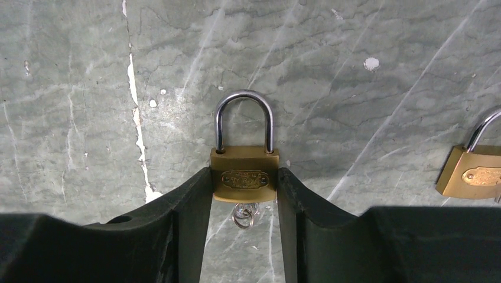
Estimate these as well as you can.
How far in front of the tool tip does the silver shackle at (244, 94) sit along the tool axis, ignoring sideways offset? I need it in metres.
0.020m

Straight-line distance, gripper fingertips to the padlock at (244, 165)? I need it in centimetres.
1.3cm

